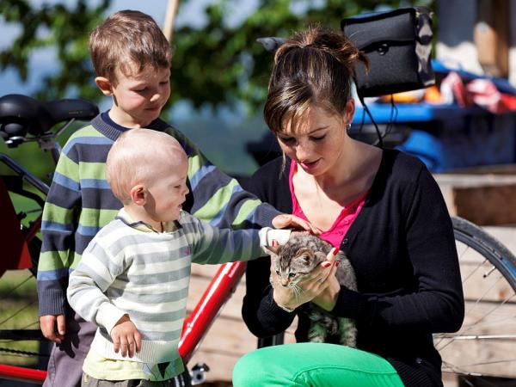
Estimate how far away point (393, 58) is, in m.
5.574
